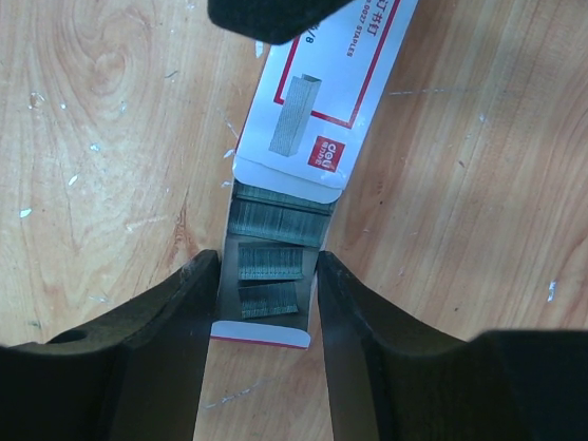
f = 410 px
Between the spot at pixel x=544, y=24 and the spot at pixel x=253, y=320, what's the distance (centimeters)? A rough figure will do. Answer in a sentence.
distance from the spot at pixel x=544, y=24 to the spot at pixel x=253, y=320 is roughly 15 cm
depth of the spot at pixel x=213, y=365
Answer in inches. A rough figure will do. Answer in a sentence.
Measured from the camera, the spot at pixel x=213, y=365 is 7 in away.
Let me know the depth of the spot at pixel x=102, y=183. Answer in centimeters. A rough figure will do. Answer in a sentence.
The spot at pixel x=102, y=183 lies at roughly 14 cm from the camera.
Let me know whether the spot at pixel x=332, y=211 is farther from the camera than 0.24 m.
No.
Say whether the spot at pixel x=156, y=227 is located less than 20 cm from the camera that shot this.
Yes.
